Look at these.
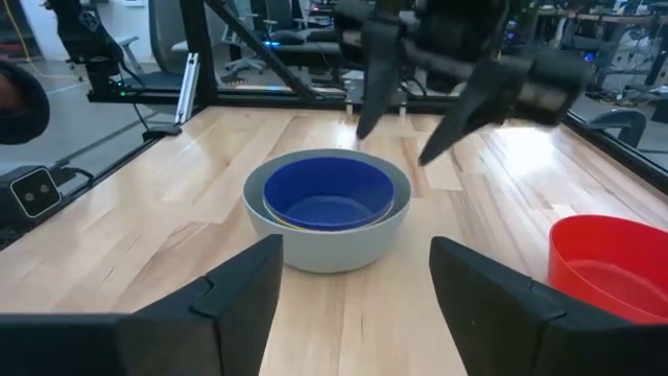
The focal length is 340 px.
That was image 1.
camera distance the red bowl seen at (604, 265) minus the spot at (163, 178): -0.14 m
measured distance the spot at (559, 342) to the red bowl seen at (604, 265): 0.33 m
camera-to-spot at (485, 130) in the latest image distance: 0.60 m
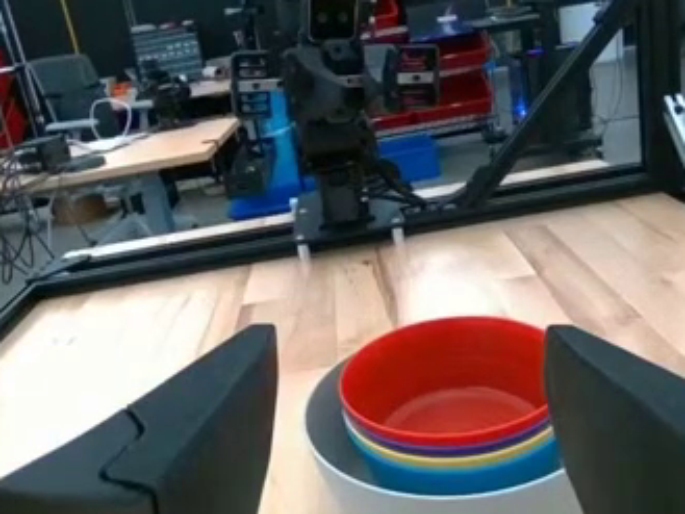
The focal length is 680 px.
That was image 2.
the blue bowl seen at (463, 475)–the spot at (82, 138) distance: 2.79 m
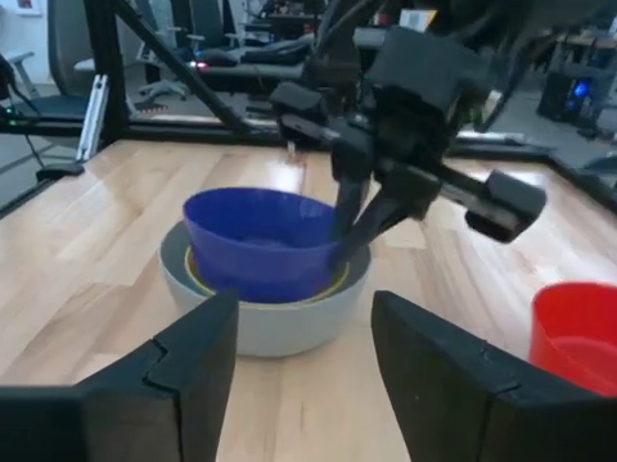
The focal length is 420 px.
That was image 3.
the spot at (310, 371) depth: 0.28 m
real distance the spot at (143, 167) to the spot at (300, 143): 0.34 m
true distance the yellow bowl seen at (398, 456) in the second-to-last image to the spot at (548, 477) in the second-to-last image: 0.06 m
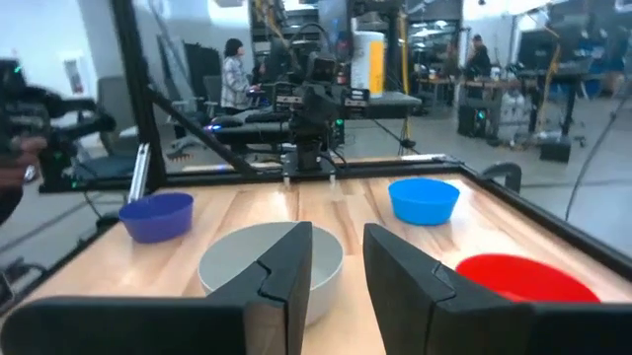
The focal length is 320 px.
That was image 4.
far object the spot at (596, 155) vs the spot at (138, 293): The spot at (596, 155)
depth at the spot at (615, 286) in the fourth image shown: 0.36 m
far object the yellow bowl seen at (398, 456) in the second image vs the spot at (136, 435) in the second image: The yellow bowl seen at (398, 456) in the second image
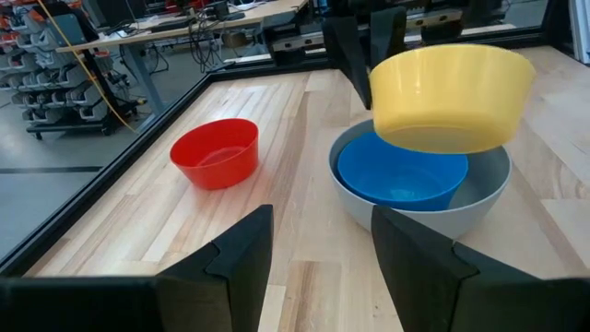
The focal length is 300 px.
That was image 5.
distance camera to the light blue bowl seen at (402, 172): 0.33 m
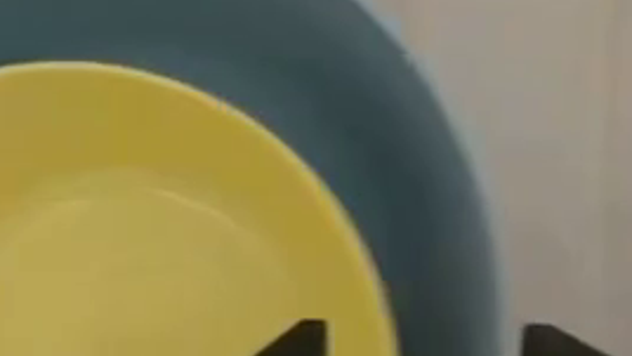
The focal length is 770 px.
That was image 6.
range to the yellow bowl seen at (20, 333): 0.17 m
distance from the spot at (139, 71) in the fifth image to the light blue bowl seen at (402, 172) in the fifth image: 2.78 m
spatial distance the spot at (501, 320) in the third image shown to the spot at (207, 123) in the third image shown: 0.57 m
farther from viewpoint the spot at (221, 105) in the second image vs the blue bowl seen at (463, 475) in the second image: The spot at (221, 105) in the second image
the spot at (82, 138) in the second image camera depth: 2.77 m
